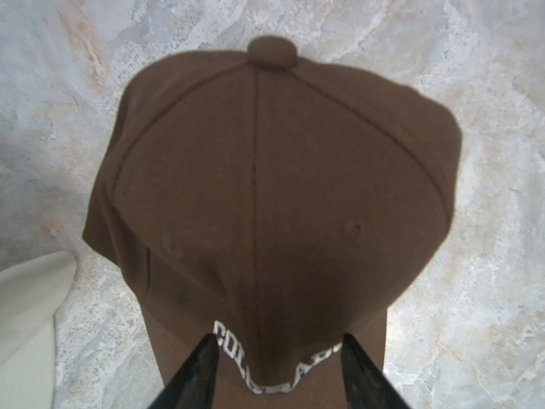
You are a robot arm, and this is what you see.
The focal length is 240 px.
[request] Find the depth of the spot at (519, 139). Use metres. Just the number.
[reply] 0.164
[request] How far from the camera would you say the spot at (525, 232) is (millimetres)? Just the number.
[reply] 167
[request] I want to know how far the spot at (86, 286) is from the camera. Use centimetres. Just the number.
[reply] 16.0
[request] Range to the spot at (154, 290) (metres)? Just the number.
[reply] 0.143
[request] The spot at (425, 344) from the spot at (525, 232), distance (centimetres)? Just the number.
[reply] 10.7
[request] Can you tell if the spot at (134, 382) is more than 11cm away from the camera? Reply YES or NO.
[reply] YES
